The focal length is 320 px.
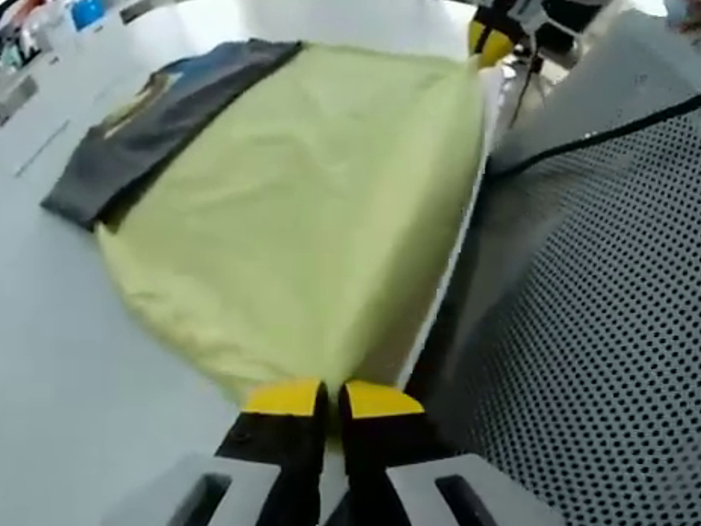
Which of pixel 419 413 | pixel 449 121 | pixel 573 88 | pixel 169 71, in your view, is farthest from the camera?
pixel 169 71

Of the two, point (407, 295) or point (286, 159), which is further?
point (286, 159)

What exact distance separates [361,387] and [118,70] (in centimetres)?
65.0

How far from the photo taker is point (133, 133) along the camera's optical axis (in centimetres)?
25.3

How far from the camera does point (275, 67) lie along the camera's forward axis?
30.3 cm

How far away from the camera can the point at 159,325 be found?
0.515 ft

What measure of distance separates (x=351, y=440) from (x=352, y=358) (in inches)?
1.96

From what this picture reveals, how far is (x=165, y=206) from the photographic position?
0.619 ft

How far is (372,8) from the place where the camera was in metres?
0.426

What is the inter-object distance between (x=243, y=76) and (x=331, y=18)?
0.745 feet

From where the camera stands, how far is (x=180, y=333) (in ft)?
0.506

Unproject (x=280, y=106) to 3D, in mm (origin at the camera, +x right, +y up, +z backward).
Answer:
(-62, 139, -258)

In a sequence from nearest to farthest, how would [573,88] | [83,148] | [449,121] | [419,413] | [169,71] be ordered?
[419,413] < [573,88] < [449,121] < [83,148] < [169,71]

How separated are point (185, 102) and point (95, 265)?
7.67 inches

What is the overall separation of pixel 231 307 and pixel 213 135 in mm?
164

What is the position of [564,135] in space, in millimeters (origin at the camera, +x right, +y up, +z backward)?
(125, 71, -144)

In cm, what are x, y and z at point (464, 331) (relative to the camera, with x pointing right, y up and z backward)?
(6.1, -3.7, -16.1)

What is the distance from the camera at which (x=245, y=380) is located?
0.144 meters

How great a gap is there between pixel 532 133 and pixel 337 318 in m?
0.177

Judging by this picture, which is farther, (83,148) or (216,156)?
(83,148)

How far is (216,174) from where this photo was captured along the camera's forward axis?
0.685 feet

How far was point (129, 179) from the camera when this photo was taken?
217 mm

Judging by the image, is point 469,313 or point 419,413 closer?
point 419,413
